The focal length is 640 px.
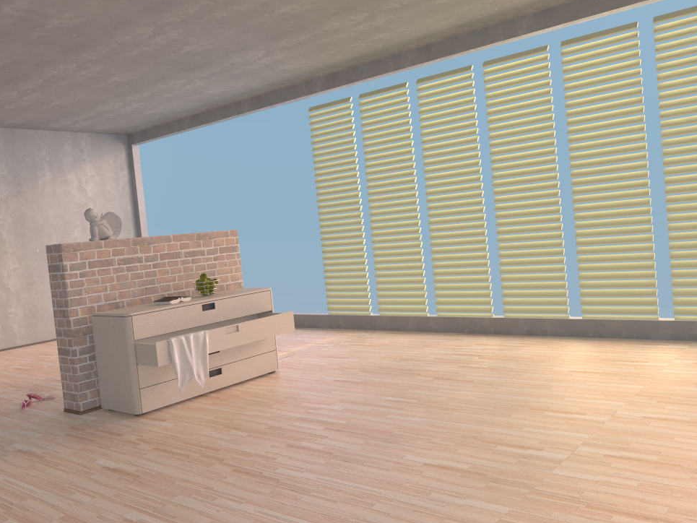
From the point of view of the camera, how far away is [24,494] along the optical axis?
106 inches

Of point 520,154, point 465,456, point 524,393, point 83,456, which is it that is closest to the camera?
point 465,456

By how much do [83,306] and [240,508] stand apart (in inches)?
84.6

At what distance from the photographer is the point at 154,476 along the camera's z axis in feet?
9.05

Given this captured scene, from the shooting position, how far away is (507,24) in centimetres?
498

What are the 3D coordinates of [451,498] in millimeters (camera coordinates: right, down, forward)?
(365, 838, 2268)

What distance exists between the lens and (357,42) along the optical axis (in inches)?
203

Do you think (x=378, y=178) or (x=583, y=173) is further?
(x=378, y=178)

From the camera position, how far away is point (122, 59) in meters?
5.01

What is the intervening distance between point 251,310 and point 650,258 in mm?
2820

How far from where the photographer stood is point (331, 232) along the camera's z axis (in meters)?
6.35

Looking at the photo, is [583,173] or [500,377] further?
[583,173]

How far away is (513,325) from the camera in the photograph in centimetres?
520

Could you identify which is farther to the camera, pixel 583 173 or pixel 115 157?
pixel 115 157

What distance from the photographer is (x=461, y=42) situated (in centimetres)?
524

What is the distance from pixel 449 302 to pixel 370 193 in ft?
4.16

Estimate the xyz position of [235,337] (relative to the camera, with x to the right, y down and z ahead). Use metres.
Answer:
(-0.71, 0.48, 4.05)

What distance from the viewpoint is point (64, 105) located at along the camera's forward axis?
6.38 m

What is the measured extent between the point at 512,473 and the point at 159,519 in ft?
4.33

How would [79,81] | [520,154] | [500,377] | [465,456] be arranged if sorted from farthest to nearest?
1. [79,81]
2. [520,154]
3. [500,377]
4. [465,456]

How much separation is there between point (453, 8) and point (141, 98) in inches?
132

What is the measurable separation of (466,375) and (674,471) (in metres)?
1.73

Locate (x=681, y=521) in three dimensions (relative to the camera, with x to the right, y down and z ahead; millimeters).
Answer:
(1014, 793, 1959)
